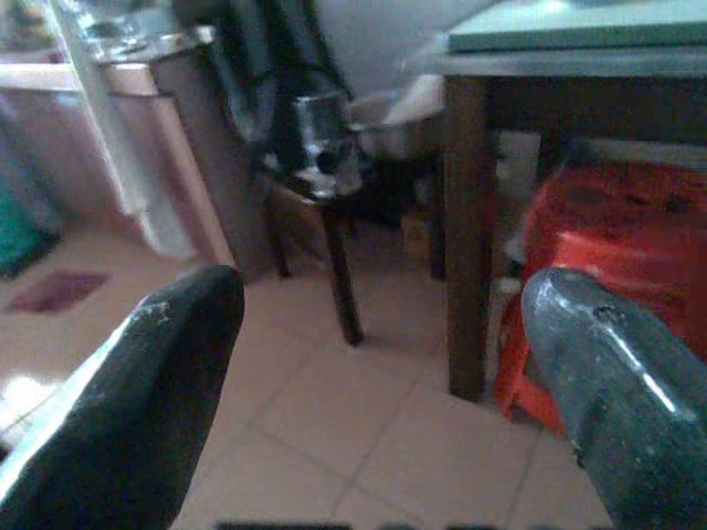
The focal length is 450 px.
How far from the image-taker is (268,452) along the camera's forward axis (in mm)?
917

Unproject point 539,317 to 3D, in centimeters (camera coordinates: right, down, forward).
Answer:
(3.8, 1.1, 9.3)

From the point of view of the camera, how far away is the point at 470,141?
0.615 m

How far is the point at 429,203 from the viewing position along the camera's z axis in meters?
1.149

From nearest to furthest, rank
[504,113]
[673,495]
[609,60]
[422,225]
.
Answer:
[673,495]
[609,60]
[504,113]
[422,225]

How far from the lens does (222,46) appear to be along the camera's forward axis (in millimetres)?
1026

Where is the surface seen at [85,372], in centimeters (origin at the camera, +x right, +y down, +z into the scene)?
(-3.7, 1.5, 6.2)

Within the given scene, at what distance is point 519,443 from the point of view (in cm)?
87.0

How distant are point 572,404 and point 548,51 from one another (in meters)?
0.543

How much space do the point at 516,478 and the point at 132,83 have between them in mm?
1220

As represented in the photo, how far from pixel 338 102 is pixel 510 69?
430 mm

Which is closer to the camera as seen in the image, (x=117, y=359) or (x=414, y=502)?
(x=117, y=359)

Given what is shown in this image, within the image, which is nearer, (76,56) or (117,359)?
(117,359)

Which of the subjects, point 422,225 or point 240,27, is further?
point 422,225

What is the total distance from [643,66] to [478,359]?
595 mm

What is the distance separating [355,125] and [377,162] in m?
0.096

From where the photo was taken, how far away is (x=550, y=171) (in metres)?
0.856

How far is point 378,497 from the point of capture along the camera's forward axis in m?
0.835

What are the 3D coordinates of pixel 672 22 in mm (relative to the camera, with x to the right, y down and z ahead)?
(317, -242, 452)

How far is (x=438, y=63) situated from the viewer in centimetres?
55.8

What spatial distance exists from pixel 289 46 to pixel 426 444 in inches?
36.20

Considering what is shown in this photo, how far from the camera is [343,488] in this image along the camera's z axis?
0.853 meters

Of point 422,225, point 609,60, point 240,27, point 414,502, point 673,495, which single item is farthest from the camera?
point 422,225
